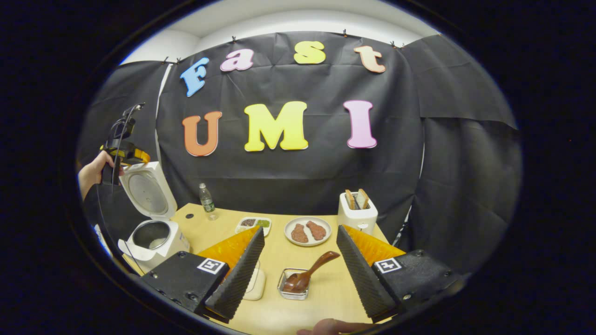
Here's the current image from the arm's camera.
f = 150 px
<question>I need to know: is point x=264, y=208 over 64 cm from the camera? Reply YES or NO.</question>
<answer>YES.</answer>
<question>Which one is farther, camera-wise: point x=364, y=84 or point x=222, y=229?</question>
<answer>Point x=364, y=84.</answer>
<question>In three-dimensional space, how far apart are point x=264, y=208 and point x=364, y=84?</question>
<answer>105.4 cm.</answer>
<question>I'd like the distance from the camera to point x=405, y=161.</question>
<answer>75.0 cm.</answer>
